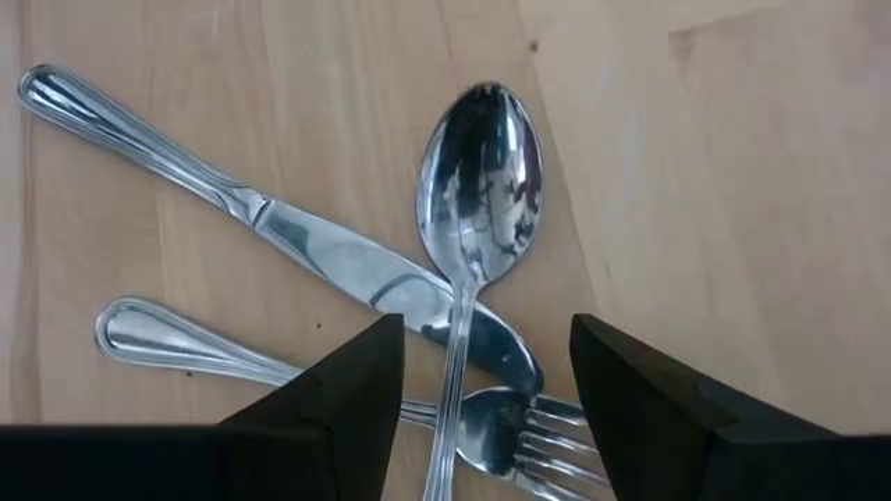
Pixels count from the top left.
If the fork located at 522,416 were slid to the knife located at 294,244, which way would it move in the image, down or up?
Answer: Up
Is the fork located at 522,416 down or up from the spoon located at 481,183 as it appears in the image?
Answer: Down
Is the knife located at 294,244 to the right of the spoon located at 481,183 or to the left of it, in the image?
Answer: Left
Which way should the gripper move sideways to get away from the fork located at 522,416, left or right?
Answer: Left
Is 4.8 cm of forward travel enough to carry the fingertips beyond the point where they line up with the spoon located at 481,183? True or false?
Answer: True
